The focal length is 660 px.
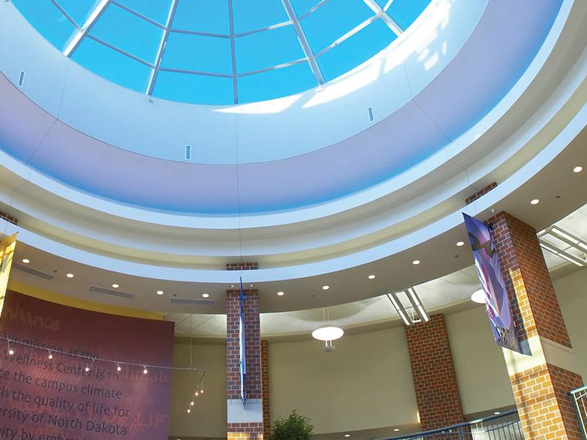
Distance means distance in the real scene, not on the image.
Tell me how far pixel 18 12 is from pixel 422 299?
16324 mm

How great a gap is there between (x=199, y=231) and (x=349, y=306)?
7153mm

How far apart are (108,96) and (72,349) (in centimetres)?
781

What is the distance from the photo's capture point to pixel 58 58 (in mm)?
18806

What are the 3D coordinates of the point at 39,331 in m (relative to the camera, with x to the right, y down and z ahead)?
(-7.56, 3.33, 18.97)

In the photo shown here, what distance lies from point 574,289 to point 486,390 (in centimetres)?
438

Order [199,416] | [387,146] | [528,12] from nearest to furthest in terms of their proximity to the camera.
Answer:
[528,12] → [387,146] → [199,416]

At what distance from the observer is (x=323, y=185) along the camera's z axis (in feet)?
68.6

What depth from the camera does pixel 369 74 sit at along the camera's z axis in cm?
2032

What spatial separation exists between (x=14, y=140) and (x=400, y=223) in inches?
440

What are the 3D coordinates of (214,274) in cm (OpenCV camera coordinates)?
(-241, 164, 1974)

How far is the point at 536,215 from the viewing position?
1727cm

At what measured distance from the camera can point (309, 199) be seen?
21347 millimetres

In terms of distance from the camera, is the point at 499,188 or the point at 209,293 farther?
the point at 209,293

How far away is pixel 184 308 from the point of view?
21165 mm

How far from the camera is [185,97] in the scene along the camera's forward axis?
2148cm

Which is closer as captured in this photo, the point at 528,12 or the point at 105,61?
the point at 528,12

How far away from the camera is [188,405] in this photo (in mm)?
24559

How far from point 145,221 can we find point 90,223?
169 cm

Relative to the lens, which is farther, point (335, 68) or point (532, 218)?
point (335, 68)

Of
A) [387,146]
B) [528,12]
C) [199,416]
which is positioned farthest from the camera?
[199,416]

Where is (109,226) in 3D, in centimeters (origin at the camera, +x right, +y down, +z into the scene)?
(-570, 20, 1990)

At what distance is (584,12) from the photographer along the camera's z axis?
1395 centimetres
